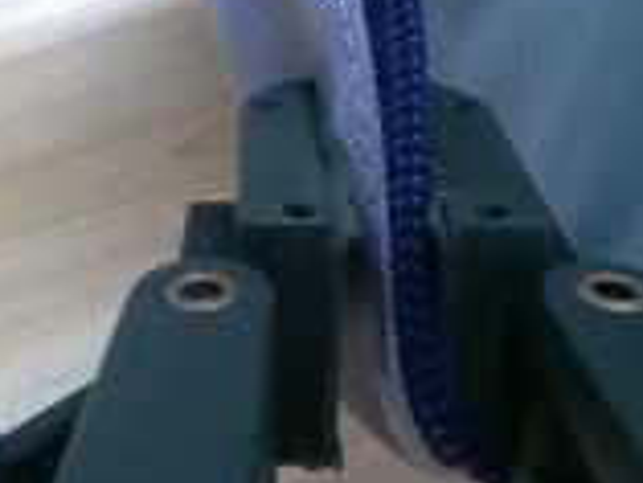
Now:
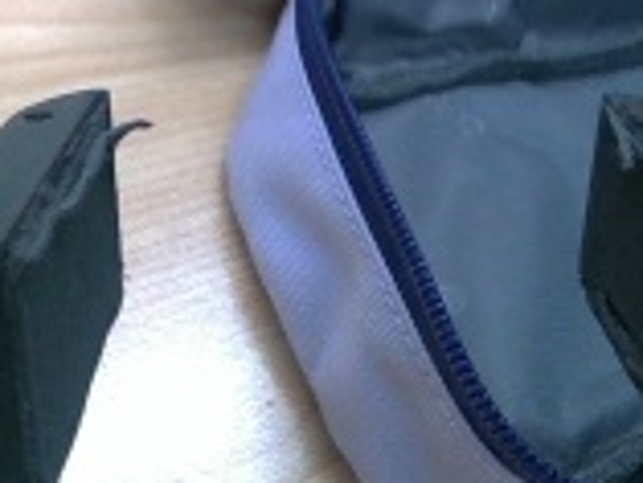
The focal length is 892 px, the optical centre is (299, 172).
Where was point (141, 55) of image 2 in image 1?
out of view
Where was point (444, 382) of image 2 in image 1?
moved
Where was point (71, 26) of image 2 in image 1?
hidden
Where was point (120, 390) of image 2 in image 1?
out of view
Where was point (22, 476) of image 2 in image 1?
on the gripper
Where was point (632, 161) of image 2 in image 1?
on the gripper
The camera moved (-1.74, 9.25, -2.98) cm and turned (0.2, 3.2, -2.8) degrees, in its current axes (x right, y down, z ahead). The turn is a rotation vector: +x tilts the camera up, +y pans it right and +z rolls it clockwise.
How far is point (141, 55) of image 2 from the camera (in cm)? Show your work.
In image 1: out of view, so can't triangulate
Depth by eye ≈ 20.2 cm
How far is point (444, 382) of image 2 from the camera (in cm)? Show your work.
In image 1: it moved, so can't triangulate
Depth by eye ≈ 12.7 cm
